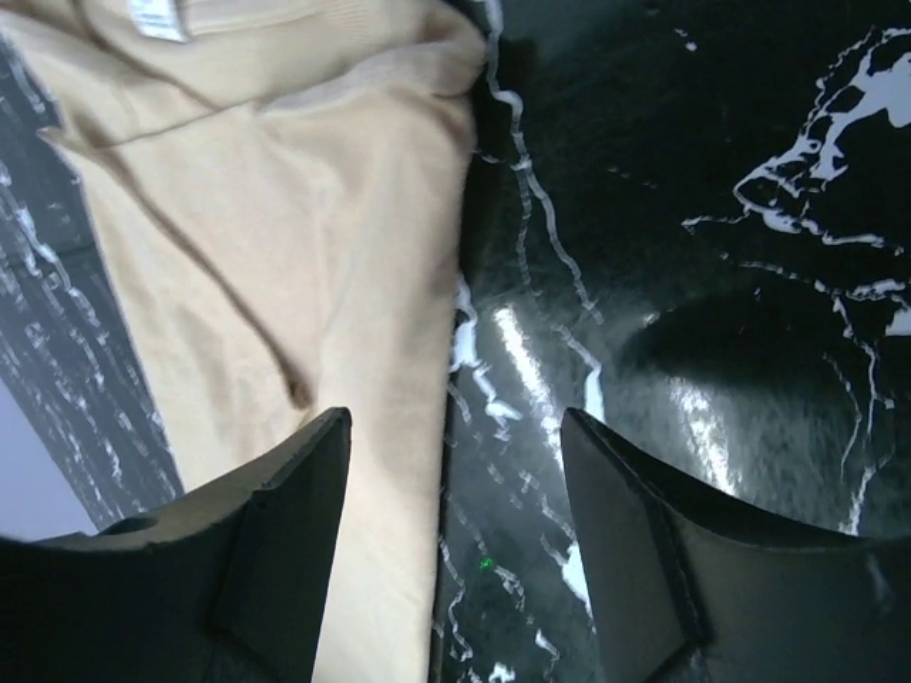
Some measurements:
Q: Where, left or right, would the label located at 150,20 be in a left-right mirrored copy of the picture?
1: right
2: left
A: 1
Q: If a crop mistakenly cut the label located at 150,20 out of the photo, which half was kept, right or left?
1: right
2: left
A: 1
